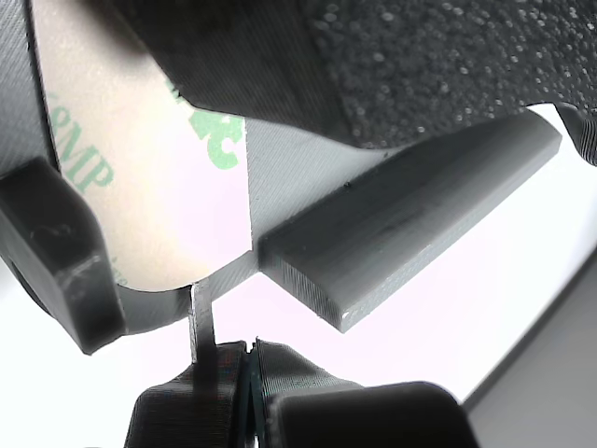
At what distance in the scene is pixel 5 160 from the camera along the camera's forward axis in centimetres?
6.8

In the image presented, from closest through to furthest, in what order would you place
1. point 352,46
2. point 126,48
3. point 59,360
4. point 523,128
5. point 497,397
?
1. point 352,46
2. point 126,48
3. point 59,360
4. point 523,128
5. point 497,397

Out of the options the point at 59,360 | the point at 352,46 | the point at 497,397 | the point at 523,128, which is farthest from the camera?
the point at 497,397

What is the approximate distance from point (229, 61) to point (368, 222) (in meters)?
0.070

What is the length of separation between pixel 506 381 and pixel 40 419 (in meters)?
0.732

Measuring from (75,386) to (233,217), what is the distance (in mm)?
50

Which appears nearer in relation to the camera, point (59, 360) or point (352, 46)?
point (352, 46)

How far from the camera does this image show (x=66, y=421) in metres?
0.122

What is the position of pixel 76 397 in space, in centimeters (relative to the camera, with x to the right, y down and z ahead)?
(-4.8, 3.3, 12.1)

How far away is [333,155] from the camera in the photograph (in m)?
0.121

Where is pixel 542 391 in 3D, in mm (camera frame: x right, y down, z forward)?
(298, 195, 751)

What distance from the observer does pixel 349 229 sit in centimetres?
12.1

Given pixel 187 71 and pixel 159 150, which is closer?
pixel 187 71

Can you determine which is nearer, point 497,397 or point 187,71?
point 187,71

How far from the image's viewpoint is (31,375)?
10.7 cm

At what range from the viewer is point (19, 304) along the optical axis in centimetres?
9.6

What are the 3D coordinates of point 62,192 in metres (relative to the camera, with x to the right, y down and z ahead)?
(-0.027, -0.005, 0.066)

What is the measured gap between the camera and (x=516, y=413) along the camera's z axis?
29.06 inches

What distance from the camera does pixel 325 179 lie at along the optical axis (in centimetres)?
12.3

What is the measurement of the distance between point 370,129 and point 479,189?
8.0 cm

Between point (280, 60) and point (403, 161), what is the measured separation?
8.8 centimetres

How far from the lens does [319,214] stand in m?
0.123

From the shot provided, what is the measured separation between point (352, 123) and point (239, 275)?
63 millimetres
